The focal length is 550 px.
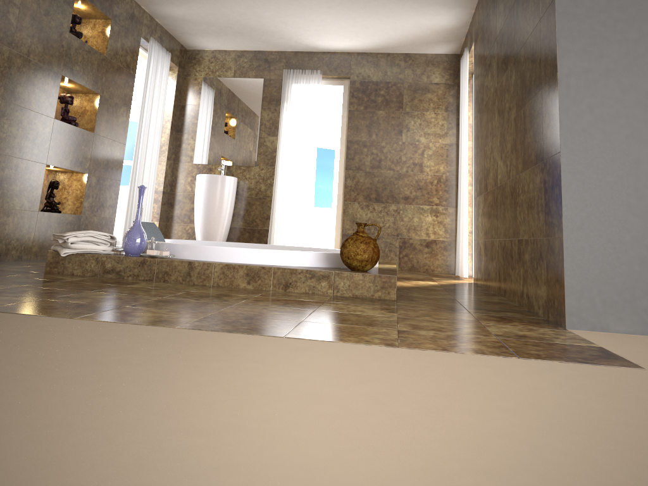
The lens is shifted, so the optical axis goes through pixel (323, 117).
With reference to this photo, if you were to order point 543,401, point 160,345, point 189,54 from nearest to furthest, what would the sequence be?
1. point 543,401
2. point 160,345
3. point 189,54

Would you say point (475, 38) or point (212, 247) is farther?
point (475, 38)

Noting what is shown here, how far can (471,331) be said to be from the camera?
1.96 meters

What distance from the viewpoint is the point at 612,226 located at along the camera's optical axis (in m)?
2.24

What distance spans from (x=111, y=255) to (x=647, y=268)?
8.79 feet

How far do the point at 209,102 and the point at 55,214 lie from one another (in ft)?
8.64

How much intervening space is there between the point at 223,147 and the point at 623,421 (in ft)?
19.0

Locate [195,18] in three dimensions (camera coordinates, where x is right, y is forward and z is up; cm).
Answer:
(-137, 585, 105)

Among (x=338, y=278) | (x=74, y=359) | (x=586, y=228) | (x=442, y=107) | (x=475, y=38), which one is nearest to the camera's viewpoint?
(x=74, y=359)

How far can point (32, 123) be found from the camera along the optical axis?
4006 mm

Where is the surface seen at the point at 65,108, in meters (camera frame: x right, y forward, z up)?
(-2.16, 4.57, 0.07)

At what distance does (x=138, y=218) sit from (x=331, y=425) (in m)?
2.57

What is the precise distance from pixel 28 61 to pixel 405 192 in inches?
156

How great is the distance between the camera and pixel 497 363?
1.44 m

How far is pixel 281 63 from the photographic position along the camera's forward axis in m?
6.67

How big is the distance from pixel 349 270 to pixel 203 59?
435cm

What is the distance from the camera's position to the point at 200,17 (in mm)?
5808

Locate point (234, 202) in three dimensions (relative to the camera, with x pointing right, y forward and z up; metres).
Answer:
(-1.01, 6.16, -0.96)

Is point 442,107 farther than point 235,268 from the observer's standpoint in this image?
Yes

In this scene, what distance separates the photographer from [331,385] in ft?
3.69

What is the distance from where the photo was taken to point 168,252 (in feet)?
10.4

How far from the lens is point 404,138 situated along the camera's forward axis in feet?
20.6

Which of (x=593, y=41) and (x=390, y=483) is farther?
(x=593, y=41)
